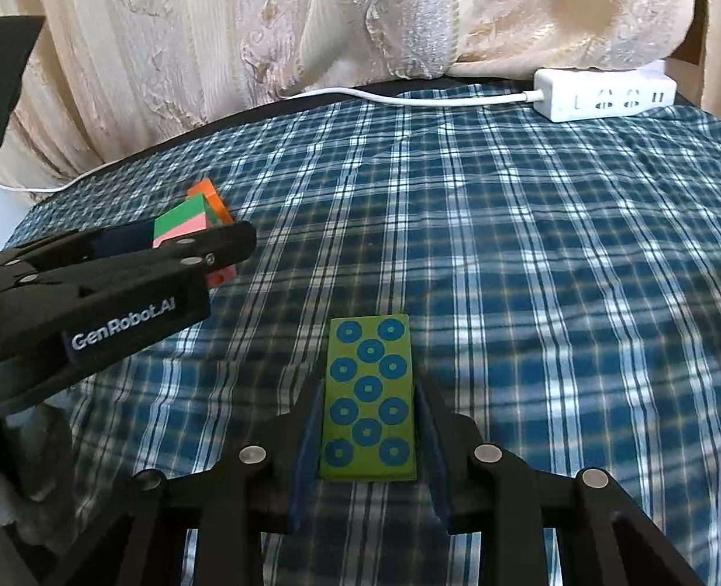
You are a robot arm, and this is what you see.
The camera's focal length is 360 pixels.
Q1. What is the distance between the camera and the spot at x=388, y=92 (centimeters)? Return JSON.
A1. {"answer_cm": 34.7}

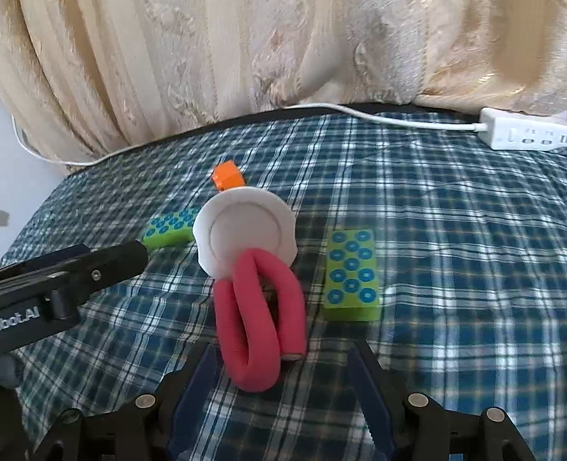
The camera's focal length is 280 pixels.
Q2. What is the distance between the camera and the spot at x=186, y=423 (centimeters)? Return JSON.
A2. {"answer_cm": 6.5}

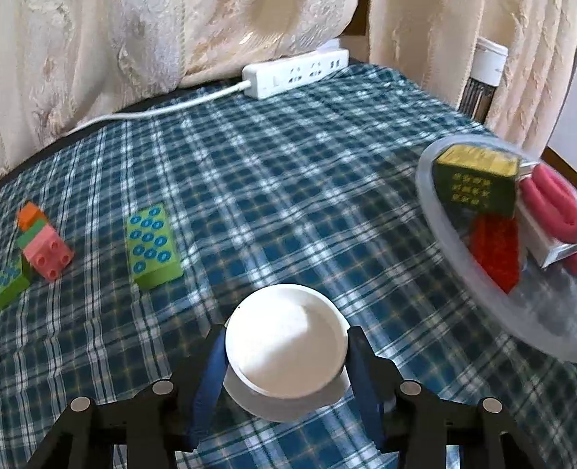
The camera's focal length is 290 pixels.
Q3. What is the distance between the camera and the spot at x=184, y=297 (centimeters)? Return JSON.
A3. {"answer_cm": 16.0}

